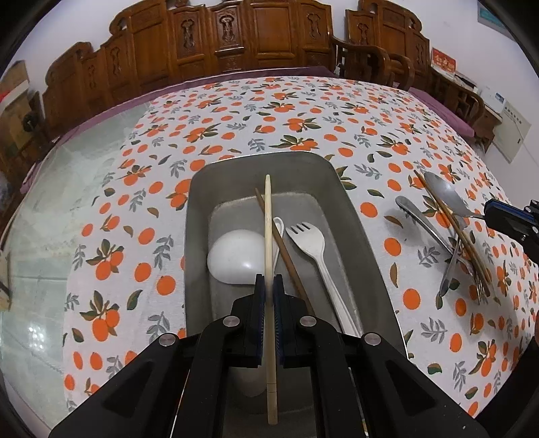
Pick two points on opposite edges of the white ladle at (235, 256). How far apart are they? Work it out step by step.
True span ≈ 4.6 cm
Endpoints: (235, 229), (235, 284)
Span in pixels = 284 − 229 = 55 px
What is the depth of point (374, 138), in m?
0.290
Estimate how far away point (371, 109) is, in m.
0.360
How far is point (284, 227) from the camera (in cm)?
19.5
